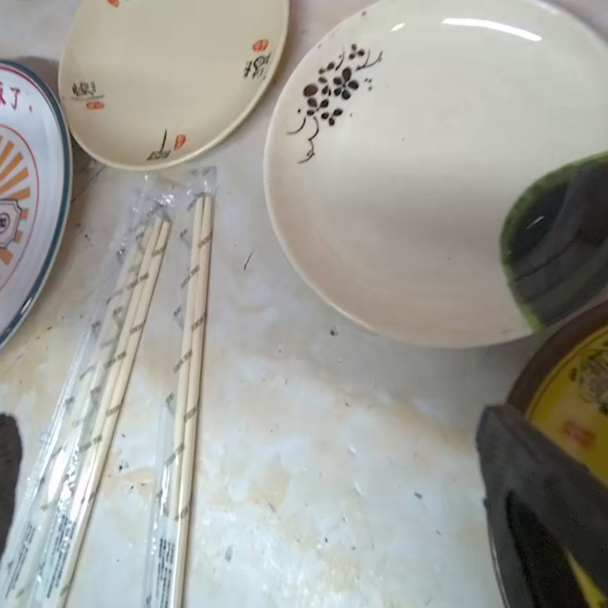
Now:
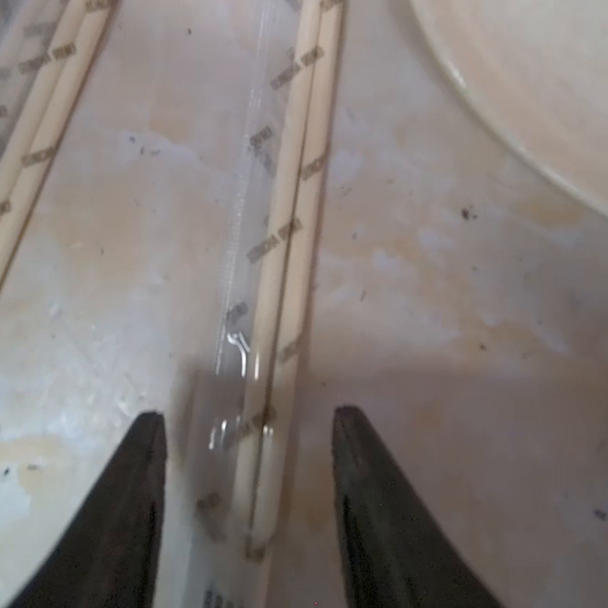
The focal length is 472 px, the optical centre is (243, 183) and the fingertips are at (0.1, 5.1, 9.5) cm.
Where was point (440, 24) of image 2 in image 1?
[291, 243]
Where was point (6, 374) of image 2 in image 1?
[130, 437]
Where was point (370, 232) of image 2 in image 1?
[287, 347]
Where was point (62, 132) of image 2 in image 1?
[145, 316]
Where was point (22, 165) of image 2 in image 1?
[130, 333]
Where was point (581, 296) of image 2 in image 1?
[395, 371]
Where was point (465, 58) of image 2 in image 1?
[307, 259]
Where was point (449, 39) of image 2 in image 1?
[296, 250]
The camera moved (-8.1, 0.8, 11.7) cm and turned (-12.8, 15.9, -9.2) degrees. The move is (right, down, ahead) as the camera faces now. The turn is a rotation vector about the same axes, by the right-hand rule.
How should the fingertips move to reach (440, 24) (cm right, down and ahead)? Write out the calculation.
In image 1: (291, 243)
Lens distortion: small
Corrected for the turn = (291, 243) rotated by (12.8, -15.9, 9.2) degrees = (157, 133)
Disparity in x = 157 - 440 = -283 px
Pixels from centre = 157 - 243 = -86 px
Depth = (focal length * move right - pixels from centre * move ahead) / disparity = (472 * (-8.1) - (-86) * 11.7) / (-283) = (-3823.2 - (-1006.2)) / (-283) = -2817 / (-283) = 10.0 cm
Right of the camera ≈ 4.2 cm
Down from the camera ≈ -3.1 cm
From the fingertips = (right, down, depth) - fingertips = (4.2, -3.1, 10.0) - (0.1, 5.1, 9.5) = (4.1, -8.2, 0.5) cm
Is that point where the fingertips would close? no
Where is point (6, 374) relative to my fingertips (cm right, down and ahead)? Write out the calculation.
In image 1: (130, 437)
Lens distortion: small, but non-square pixels can throw off triangulation
Depth ≈ 11.0 cm
Right of the camera ≈ -5.5 cm
Down from the camera ≈ 4.2 cm
From the fingertips = (right, down, depth) - fingertips = (-5.5, 4.2, 11.0) - (0.1, 5.1, 9.5) = (-5.6, -0.9, 1.5) cm
Is that point where the fingertips would close? no
